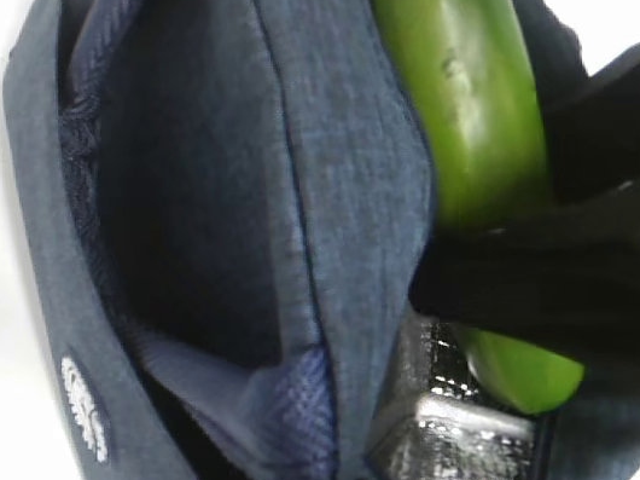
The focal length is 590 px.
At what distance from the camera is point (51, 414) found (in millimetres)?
273

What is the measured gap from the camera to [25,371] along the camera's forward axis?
27.3 cm

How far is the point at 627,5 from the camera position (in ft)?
1.65

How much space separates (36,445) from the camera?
26.9cm
